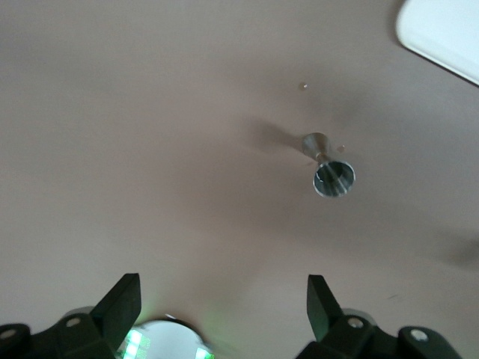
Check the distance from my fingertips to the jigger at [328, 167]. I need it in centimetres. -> about 22.7 cm
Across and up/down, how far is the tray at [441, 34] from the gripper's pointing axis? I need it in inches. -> 10.3 in to the right and 9.1 in up
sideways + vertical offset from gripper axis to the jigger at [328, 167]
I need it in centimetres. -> 11.3 cm to the right and 6.5 cm up
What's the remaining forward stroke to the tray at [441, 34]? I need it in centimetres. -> about 22.1 cm
